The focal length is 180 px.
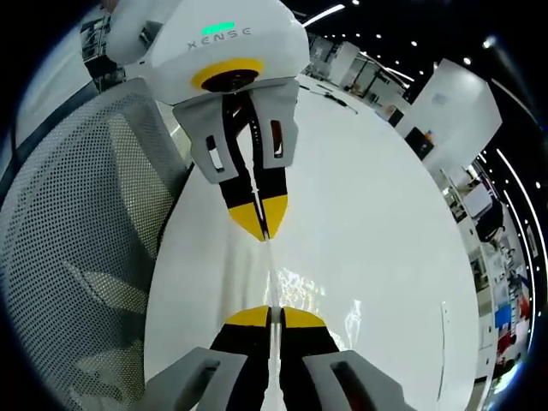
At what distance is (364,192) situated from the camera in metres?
0.36

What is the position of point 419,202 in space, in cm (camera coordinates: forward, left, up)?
(48.6, -51.9, 6.1)

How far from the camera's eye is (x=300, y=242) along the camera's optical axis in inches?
9.53

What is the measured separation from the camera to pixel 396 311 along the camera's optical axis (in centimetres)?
23.0

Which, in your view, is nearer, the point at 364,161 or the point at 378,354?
the point at 378,354

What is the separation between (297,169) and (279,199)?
19.6 cm

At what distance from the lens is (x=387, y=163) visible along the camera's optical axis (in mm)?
533

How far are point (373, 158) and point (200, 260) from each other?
0.56 metres

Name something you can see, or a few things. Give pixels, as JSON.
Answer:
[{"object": "bag", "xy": [275, 287]}]

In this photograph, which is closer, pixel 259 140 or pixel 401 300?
pixel 259 140

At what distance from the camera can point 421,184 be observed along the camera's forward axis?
0.61 metres

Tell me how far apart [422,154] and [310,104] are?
1.94 metres

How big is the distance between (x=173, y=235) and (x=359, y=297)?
263 mm

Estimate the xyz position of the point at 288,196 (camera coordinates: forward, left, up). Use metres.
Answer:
(0.280, -0.023, 0.036)

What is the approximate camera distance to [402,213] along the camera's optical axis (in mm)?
387

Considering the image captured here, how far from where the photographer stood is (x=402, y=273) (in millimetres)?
279

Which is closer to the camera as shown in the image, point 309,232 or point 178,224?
point 178,224

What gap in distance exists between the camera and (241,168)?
0.13 m
